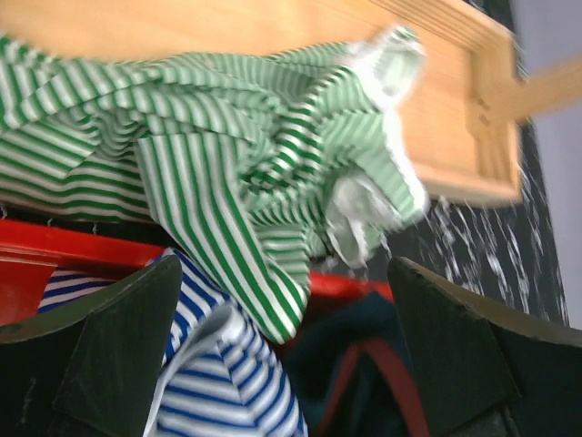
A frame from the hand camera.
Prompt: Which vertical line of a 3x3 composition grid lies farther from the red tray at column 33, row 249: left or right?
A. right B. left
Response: A.

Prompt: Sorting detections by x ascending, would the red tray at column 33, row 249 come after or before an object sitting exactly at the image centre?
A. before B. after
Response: A.

